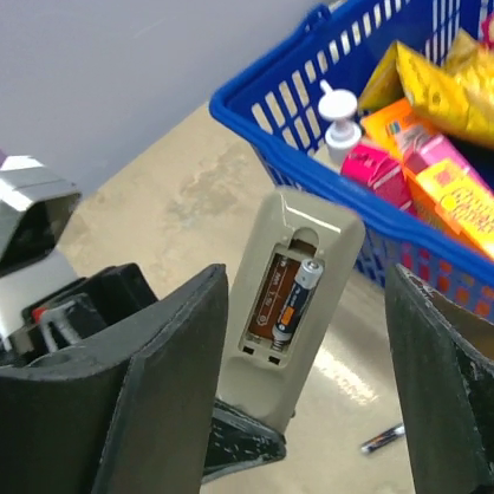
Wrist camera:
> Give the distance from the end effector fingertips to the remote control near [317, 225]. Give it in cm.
5.5 centimetres
